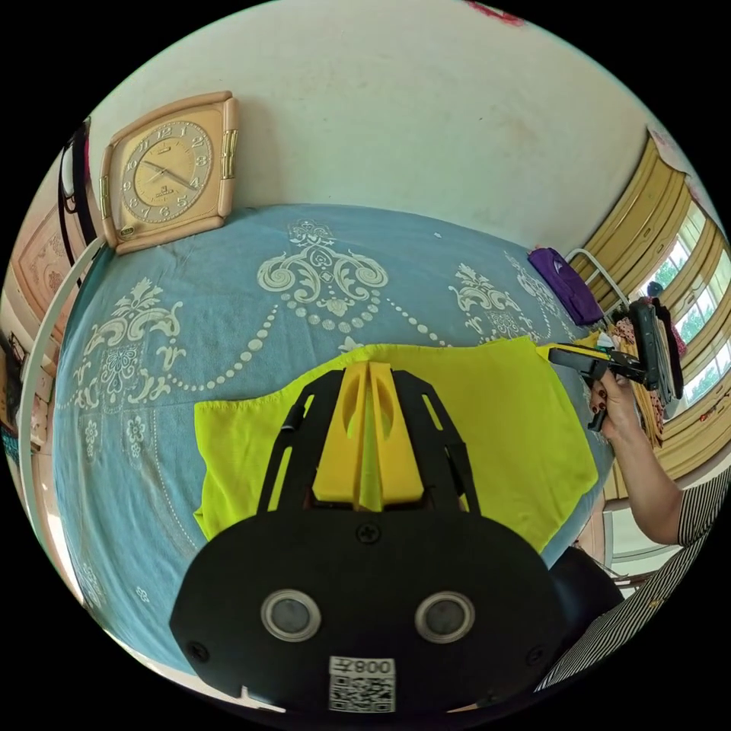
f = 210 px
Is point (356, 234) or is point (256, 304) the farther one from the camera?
point (356, 234)
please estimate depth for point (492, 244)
69.1 cm
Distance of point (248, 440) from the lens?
20.4 cm
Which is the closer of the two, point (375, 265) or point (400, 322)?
point (400, 322)
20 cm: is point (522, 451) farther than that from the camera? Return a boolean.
true
